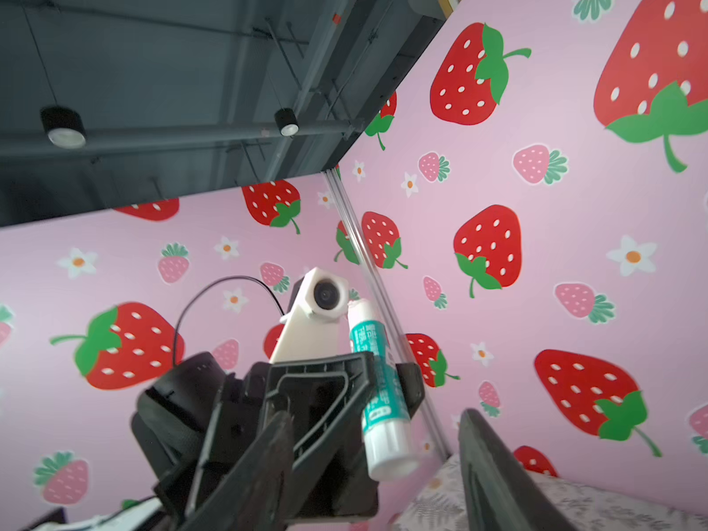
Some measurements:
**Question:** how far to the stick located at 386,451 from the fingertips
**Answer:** 0.6 in

